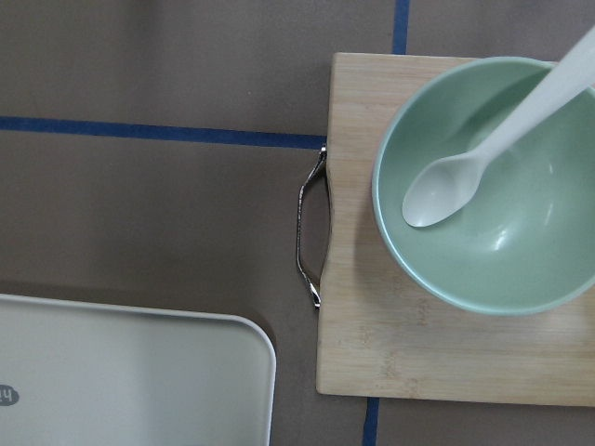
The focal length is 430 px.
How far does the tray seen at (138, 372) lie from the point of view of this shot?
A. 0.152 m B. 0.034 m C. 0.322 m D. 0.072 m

C.

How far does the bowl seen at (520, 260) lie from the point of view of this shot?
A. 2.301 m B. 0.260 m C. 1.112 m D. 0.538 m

B.

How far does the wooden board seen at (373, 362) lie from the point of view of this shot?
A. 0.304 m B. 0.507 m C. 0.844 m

A.

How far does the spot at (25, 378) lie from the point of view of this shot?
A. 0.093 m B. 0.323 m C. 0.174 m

B.

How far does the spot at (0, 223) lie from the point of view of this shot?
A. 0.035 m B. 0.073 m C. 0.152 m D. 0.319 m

D.

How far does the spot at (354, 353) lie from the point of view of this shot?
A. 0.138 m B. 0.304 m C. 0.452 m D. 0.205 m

B.

